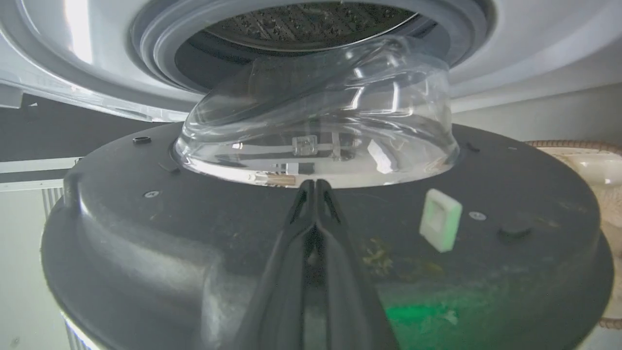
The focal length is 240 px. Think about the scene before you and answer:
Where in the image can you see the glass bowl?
(315, 112)

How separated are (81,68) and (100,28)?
0.09 m

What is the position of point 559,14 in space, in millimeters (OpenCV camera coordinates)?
(176, -110, 155)

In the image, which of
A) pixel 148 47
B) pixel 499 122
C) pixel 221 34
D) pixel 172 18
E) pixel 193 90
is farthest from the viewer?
pixel 499 122

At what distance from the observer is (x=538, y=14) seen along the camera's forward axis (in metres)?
0.16

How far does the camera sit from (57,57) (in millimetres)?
178

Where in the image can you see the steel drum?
(301,19)

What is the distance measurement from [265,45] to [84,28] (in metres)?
0.25

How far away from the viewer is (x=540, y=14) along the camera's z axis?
159mm

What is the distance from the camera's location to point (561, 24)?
0.552ft

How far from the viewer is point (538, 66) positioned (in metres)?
0.24

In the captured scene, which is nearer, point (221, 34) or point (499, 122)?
point (221, 34)

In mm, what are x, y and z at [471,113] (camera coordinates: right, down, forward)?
(420, -152, 612)

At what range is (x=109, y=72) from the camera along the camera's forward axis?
219mm

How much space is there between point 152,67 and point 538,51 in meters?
0.36

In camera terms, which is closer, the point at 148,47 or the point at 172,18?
the point at 172,18

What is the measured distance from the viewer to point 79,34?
150 millimetres

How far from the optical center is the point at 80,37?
0.15 m

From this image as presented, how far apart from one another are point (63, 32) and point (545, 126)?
69.5cm
